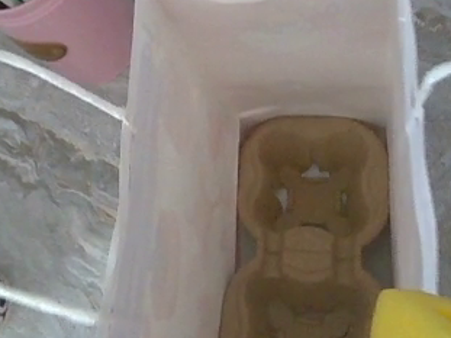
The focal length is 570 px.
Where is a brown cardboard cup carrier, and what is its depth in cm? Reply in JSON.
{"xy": [306, 295], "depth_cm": 37.9}
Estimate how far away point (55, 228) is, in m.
0.516
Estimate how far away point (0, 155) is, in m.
0.561
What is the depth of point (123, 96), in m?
0.537
